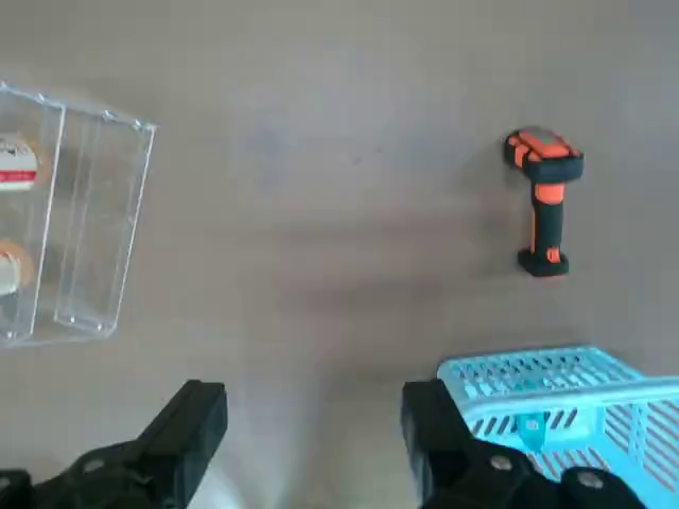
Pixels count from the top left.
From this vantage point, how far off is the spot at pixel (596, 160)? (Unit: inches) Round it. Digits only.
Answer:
22
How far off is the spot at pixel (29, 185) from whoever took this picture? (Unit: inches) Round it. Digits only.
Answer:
19
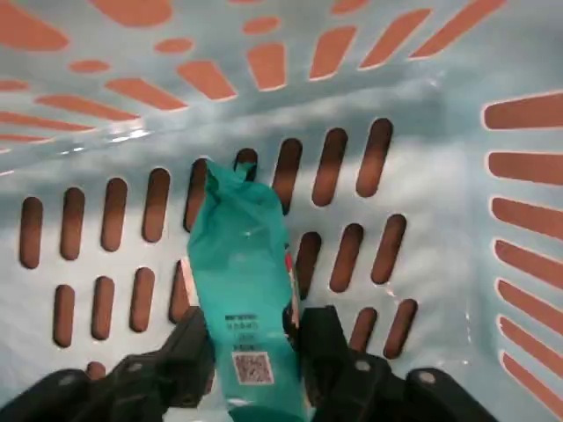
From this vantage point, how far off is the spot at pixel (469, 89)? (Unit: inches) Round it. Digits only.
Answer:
6
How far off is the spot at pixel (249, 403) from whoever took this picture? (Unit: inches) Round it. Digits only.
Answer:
5
